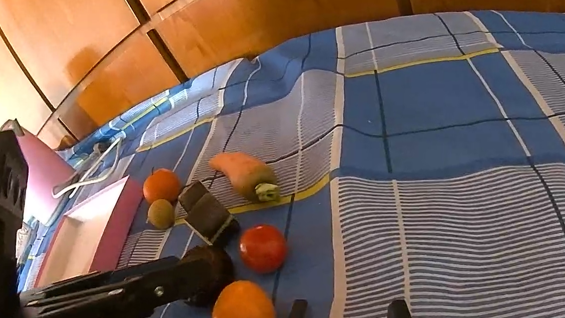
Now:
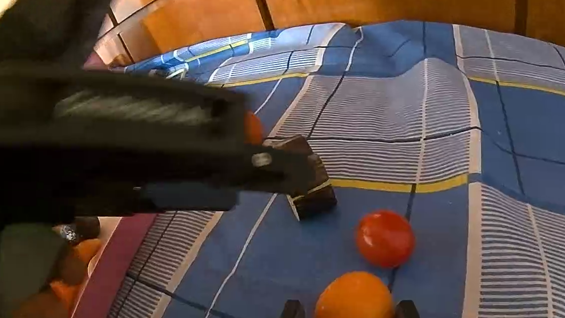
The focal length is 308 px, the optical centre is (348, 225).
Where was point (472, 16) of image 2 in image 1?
[358, 13]
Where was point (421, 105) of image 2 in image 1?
[298, 118]
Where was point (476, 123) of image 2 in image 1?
[339, 121]
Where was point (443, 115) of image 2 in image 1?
[314, 122]
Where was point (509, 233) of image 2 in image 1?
[365, 215]
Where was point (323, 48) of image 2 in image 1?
[223, 89]
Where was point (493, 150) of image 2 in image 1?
[357, 140]
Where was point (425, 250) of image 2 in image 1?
[300, 249]
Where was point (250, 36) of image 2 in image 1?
[168, 93]
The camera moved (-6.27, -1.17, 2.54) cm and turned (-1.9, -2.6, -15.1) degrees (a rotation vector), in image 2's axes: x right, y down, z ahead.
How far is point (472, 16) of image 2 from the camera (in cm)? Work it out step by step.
Match in image 1: (358, 13)
Lens distortion: too large to triangulate
Estimated depth ≈ 32.7 cm
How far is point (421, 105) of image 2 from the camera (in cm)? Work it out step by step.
Match in image 1: (298, 118)
Lens distortion: too large to triangulate
Estimated depth ≈ 22.5 cm
